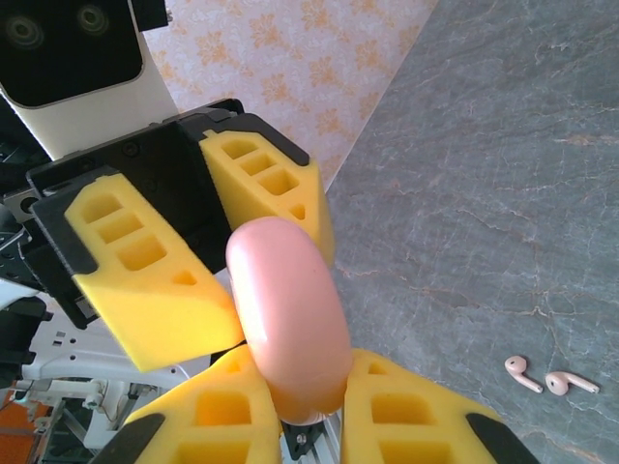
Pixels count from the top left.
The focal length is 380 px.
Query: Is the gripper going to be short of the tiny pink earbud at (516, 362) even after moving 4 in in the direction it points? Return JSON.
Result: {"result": true}
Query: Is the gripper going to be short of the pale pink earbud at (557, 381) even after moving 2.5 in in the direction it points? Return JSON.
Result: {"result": true}
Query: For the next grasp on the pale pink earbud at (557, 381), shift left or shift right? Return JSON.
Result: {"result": "right"}
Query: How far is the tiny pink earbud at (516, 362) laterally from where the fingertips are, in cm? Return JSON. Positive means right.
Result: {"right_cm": 17.0}
